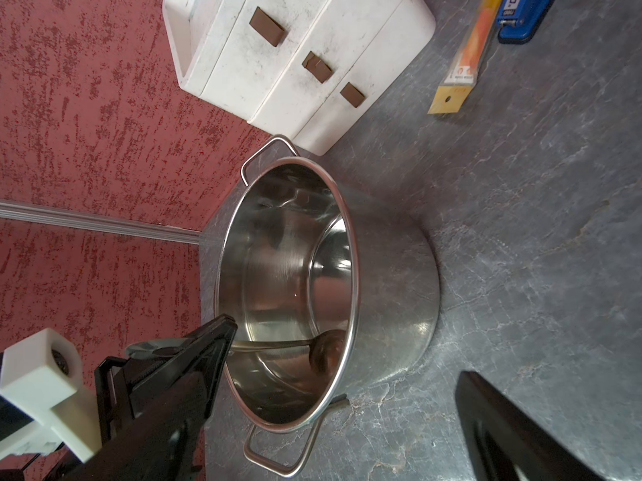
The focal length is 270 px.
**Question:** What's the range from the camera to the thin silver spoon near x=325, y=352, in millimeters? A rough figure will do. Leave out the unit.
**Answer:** 408

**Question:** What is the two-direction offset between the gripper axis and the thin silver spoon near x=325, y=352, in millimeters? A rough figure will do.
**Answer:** left: 5 / down: 241

